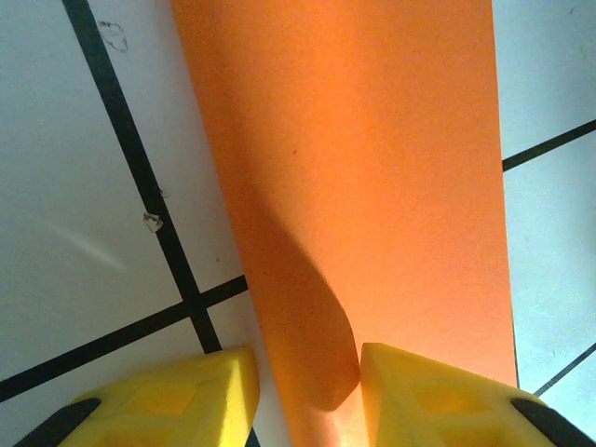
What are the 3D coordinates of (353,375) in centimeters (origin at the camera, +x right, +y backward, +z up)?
(1.5, -9.9, -4.0)

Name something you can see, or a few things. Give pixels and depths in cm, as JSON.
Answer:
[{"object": "orange paper sheet", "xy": [372, 168], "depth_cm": 9.2}]

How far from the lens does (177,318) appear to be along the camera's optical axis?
8.2 centimetres

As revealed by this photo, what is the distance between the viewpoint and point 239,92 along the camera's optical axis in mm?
73

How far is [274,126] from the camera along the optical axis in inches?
3.02

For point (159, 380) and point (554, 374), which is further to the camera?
point (554, 374)

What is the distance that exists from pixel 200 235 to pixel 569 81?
135 mm

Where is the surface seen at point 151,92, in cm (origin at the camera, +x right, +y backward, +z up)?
(-2.8, -7.2, 2.6)

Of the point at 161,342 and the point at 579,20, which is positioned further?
the point at 579,20

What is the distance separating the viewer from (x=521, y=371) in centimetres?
14.4

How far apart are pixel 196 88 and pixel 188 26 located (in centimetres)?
1.1

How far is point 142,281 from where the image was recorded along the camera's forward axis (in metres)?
0.077

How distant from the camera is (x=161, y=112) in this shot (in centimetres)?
7.3

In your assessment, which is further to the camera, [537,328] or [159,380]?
[537,328]

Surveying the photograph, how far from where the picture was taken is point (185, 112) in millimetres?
75

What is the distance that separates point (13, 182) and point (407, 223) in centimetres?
8.9

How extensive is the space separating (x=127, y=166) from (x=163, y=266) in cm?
2.2

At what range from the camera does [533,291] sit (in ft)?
0.454
